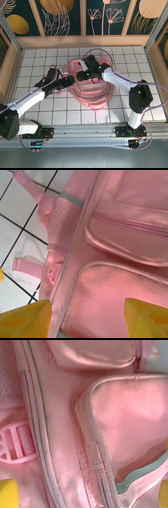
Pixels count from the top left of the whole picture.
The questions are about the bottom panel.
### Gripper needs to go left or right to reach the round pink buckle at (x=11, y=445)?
Left.

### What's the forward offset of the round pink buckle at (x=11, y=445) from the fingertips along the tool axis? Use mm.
Around 67 mm.

